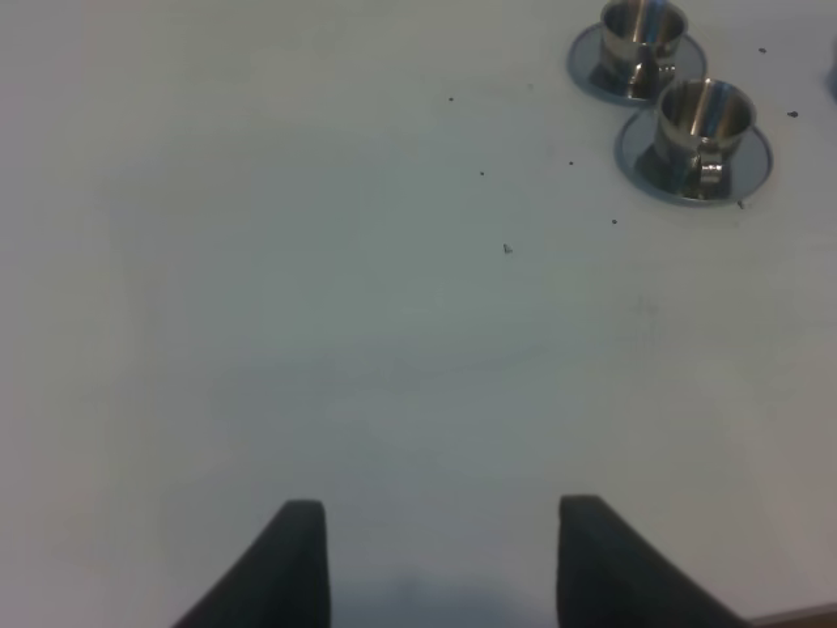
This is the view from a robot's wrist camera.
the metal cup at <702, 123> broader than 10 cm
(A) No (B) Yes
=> A
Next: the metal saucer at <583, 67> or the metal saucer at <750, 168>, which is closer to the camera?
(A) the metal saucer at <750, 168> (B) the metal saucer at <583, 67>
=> A
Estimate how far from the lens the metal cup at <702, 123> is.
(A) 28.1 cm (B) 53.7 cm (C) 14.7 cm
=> B
